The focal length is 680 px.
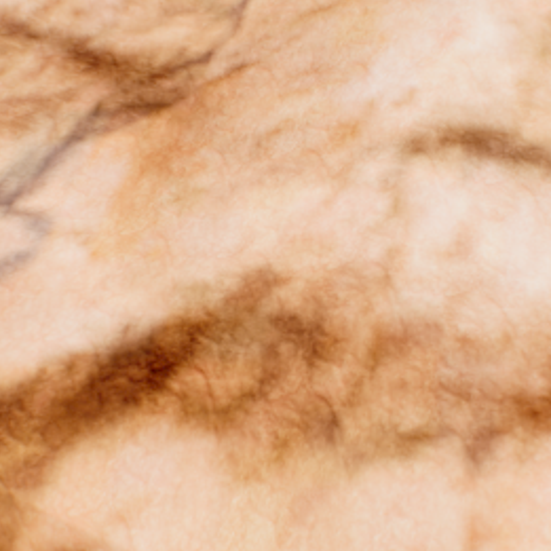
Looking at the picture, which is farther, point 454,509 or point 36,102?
point 36,102

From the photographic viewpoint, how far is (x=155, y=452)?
74.2 inches

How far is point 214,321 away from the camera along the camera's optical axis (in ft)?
7.00

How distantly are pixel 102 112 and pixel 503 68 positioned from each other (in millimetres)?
1579

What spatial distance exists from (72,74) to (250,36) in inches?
30.8

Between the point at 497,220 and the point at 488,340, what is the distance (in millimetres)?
415

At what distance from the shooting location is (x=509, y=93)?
7.72 ft

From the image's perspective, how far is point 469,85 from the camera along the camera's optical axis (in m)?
2.33

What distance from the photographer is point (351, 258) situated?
2.08 m

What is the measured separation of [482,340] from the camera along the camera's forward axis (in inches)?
78.0

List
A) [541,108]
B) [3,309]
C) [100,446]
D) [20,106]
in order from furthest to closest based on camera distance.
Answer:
1. [20,106]
2. [541,108]
3. [3,309]
4. [100,446]

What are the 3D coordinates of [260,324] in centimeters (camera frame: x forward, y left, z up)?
(209, 4, -15)

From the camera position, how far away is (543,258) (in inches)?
83.7

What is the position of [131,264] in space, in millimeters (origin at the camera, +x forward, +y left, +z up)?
(2287, 472, 40)

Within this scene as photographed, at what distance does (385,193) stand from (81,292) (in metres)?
1.04

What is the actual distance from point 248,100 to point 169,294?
0.94 m

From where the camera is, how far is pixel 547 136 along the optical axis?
91.1 inches

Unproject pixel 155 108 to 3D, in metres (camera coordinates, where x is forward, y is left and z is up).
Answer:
(2.78, 0.48, 0.69)

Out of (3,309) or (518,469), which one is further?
(3,309)

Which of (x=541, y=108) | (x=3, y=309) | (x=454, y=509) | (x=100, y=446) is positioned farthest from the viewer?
(x=541, y=108)

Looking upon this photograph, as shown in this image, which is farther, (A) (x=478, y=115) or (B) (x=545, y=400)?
(A) (x=478, y=115)

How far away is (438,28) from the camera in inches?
97.5

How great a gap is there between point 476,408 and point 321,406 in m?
0.44
